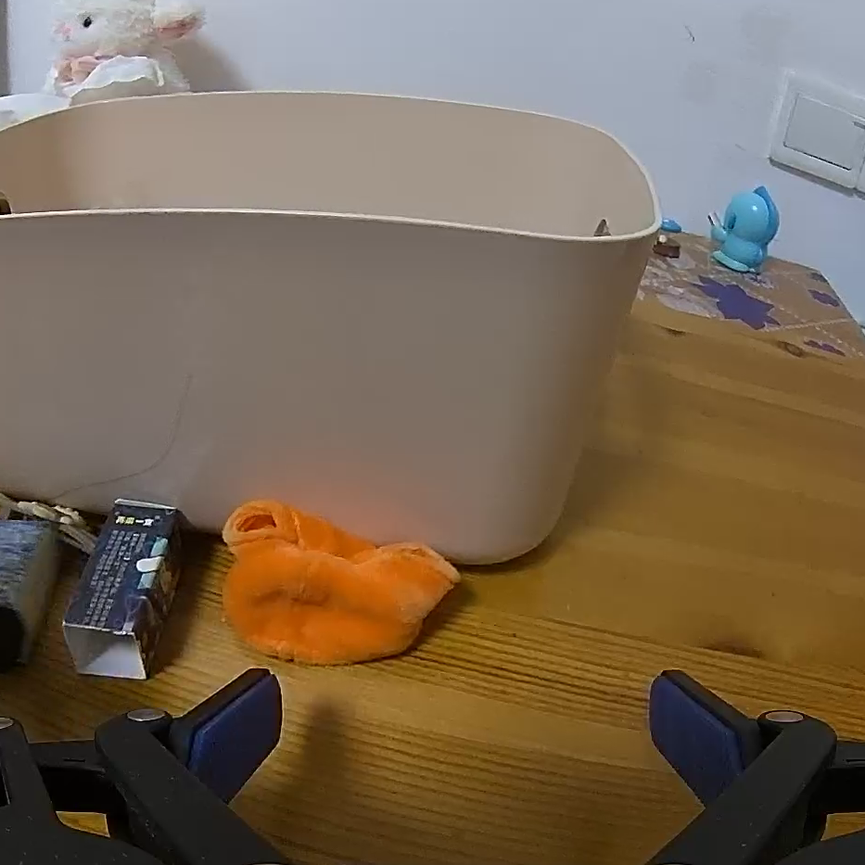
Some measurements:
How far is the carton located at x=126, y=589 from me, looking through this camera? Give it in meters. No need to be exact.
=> 0.17
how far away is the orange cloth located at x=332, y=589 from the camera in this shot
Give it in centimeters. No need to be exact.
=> 18
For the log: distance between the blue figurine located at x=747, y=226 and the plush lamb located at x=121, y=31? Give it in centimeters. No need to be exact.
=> 53
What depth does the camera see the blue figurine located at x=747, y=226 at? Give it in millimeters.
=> 476
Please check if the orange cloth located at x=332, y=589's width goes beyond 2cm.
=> yes
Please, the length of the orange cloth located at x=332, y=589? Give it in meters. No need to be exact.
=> 0.06
